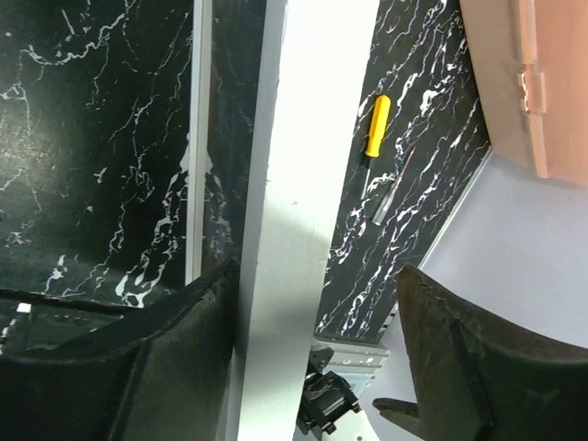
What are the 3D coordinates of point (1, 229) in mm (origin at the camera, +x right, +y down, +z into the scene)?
(-251, 8, 358)

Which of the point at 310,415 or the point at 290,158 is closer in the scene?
the point at 290,158

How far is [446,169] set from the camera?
0.690m

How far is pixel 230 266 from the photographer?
143mm

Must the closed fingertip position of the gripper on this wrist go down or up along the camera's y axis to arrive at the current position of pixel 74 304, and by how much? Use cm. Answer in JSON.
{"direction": "down", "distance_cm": 6.7}

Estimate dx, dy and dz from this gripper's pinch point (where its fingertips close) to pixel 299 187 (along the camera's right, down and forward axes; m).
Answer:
(-0.007, -0.028, -0.039)

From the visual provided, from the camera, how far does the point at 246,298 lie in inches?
4.85

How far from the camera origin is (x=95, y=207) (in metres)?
0.392

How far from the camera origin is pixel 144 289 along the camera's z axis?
46.1 centimetres

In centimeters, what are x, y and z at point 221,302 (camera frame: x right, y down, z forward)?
(-2.2, 2.6, 12.6)

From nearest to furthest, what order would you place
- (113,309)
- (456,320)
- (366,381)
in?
(456,320), (113,309), (366,381)

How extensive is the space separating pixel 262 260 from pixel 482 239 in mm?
764

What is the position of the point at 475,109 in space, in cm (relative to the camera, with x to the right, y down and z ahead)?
(31.4, -19.2, 66.4)

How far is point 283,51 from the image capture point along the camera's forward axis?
0.096 meters

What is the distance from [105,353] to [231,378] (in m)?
0.074

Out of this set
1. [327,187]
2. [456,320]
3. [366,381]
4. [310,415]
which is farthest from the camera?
[366,381]

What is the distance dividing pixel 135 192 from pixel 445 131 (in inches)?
19.21

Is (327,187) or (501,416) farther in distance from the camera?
(327,187)

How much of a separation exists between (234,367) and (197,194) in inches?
12.93

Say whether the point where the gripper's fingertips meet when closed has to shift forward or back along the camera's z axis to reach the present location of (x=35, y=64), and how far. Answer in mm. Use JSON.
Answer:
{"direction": "forward", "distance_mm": 174}

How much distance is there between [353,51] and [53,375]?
0.300 feet

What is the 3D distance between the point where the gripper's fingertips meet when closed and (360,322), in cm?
63.4

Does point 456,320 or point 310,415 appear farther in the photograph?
point 310,415

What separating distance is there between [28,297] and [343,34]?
415 millimetres

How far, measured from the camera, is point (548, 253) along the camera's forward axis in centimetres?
68.1

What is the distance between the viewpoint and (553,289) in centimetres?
66.2

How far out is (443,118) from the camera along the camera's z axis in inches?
24.61
